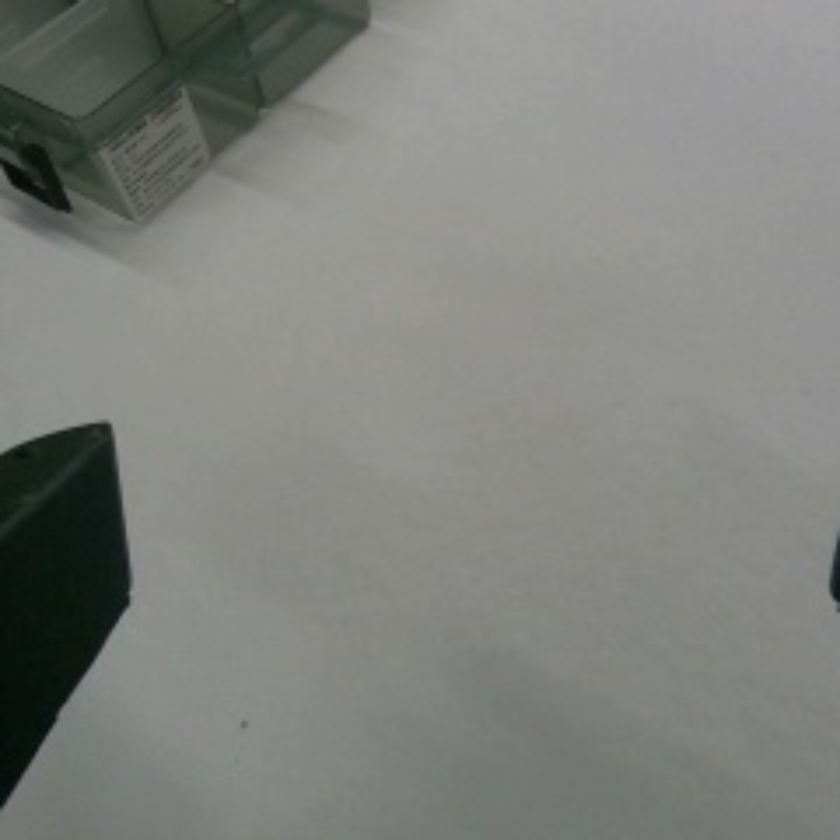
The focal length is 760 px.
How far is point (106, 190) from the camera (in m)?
0.232
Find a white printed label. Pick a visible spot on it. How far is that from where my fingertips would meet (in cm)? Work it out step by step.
Where the fingertips would meet: at (464, 463), depth ≈ 11.2 cm
White printed label: at (155, 155), depth ≈ 23.3 cm
Ahead = object depth - fingertip depth = 23.3 - 11.2 = 12.1 cm
Right of the fingertips ≈ -8.5 cm
Down from the fingertips ≈ -8.7 cm
Straight-line distance = sqrt(ahead^2 + right^2 + down^2) = sqrt(12.1^2 + (-8.5)^2 + (-8.7)^2) = 17.2 cm
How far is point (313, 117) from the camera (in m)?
0.264
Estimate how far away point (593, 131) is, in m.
0.245
